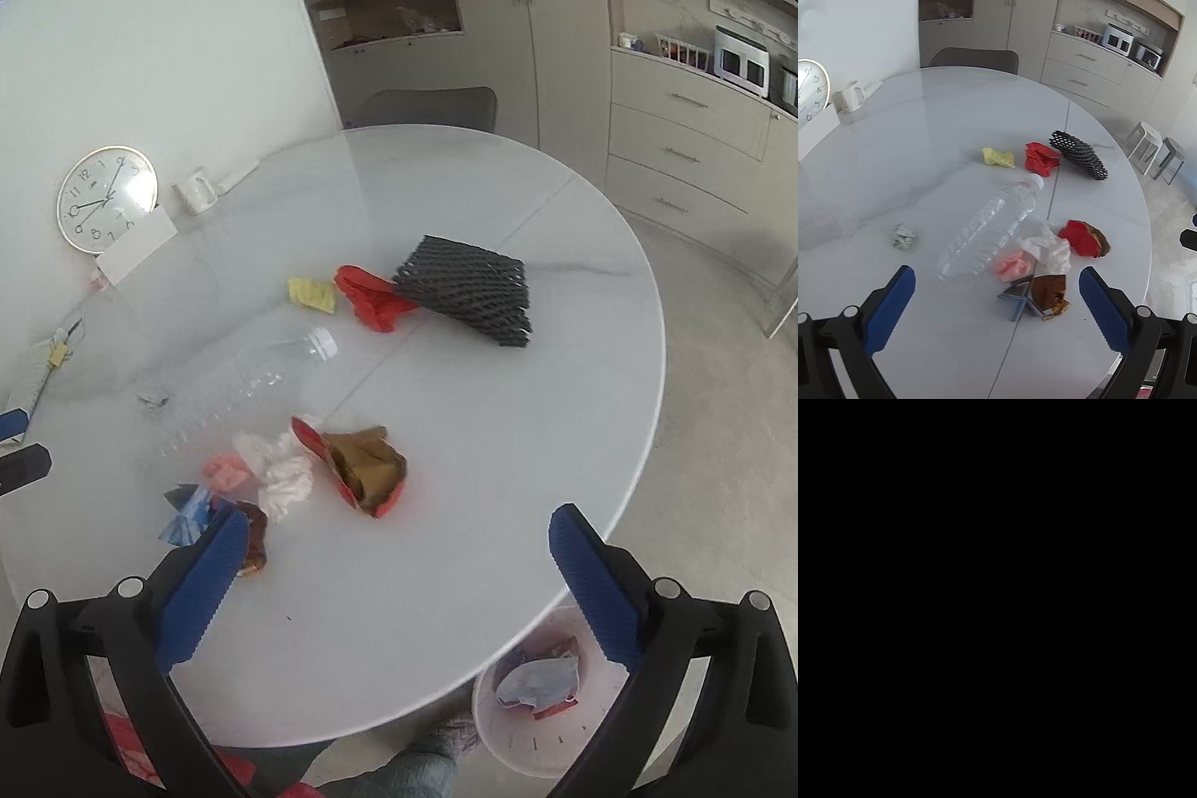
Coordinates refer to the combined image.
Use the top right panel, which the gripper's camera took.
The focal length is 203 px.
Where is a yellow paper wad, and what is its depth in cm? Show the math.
Location: (999, 157)
Endpoints: (982, 155), (1014, 160)
Span in the image = sqrt((1014 - 982)^2 + (160 - 155)^2) = 32 px
True span: about 6.4 cm
Distance from the camera = focal length * true span / span in the image = 203 * 6.4 / 32 = 40.6 cm
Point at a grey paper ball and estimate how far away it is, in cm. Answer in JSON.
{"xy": [904, 236], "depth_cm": 28.6}
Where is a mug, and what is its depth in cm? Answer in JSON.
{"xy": [847, 97], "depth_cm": 45.9}
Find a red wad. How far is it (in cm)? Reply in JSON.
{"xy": [1042, 161], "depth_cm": 39.0}
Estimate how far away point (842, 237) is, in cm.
28.3
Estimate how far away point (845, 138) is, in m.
0.427
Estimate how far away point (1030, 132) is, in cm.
48.5
